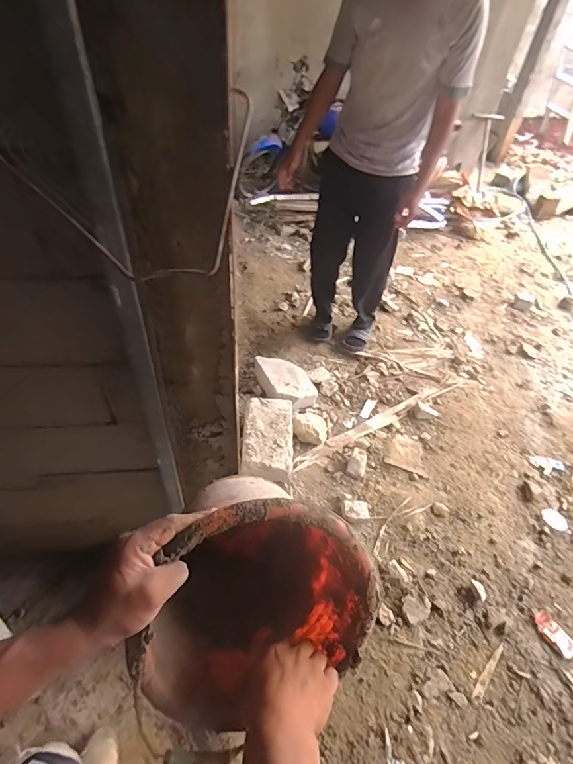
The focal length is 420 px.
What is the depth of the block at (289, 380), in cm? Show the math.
Opposite edges: (254, 363), (317, 395)
Physical size ≈ 33.6 cm
Size in pixels = √((317 - 254)² + (395 - 363)²) = 71 px
Depth = focal length × physical size / size in pixels = 420 × 33.6 / 71 = 198.8 cm
